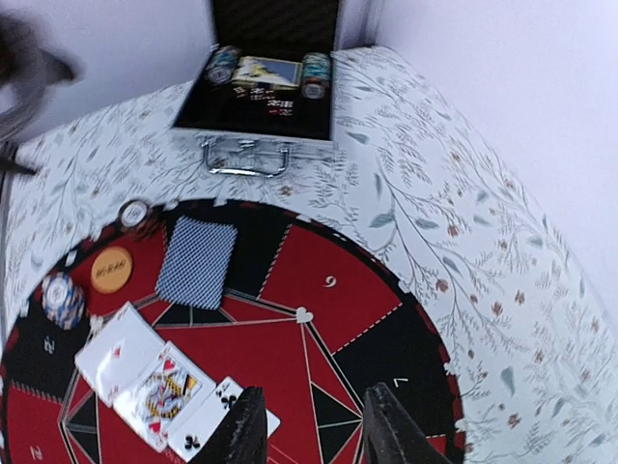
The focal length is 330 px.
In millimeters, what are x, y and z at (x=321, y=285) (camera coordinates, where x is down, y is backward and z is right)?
(55, -316, 10)

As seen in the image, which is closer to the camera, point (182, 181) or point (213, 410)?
point (213, 410)

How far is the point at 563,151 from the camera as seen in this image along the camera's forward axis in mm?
339

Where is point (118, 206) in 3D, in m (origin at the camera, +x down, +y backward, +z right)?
(-0.027, -0.341, -0.226)

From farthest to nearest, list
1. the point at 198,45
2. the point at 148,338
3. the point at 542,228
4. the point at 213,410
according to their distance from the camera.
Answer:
the point at 198,45 > the point at 542,228 > the point at 148,338 > the point at 213,410

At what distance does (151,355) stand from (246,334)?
0.305 ft

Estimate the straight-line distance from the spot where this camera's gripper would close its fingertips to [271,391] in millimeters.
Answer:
194

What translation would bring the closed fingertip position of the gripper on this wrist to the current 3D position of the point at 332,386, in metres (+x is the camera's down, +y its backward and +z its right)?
(0.086, -0.175, 0.018)

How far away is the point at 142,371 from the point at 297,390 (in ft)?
0.47

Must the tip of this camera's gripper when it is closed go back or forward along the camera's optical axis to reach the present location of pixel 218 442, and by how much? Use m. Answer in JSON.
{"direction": "back", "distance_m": 0.032}

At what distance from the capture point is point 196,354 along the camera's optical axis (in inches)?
10.67

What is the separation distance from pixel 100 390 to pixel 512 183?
56.8cm

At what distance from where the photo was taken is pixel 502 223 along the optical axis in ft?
1.25

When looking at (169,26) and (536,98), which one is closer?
(536,98)

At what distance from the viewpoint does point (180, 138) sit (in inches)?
14.96

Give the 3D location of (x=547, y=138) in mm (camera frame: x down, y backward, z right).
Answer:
(-123, -356, 321)

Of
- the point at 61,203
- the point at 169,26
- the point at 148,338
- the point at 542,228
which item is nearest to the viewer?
the point at 148,338

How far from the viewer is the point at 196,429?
235 mm

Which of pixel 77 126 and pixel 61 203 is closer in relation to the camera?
pixel 61 203

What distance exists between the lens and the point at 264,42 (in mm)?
465

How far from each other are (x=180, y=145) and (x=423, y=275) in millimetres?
334

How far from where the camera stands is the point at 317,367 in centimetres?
27.6

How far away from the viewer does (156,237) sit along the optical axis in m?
0.32

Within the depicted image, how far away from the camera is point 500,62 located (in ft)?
1.23

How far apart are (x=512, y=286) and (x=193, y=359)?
1.161 ft

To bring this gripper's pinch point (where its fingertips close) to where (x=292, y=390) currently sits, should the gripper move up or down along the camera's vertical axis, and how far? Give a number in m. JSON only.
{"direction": "down", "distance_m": 0.088}

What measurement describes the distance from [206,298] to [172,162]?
0.606ft
